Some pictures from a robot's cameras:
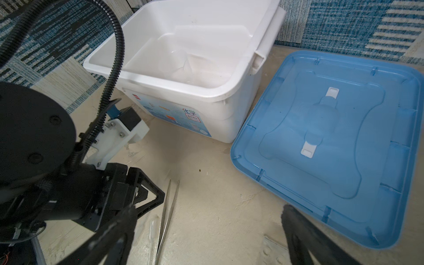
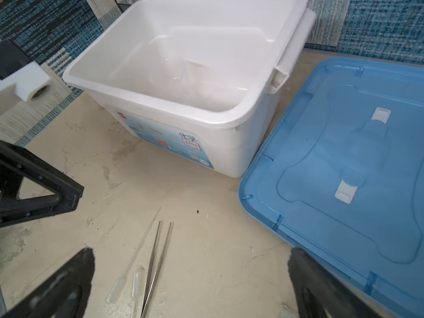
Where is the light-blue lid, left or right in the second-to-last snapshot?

right

